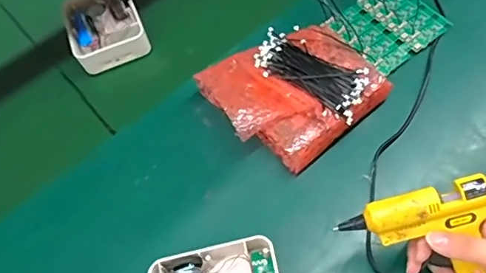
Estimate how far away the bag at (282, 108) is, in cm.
60.1
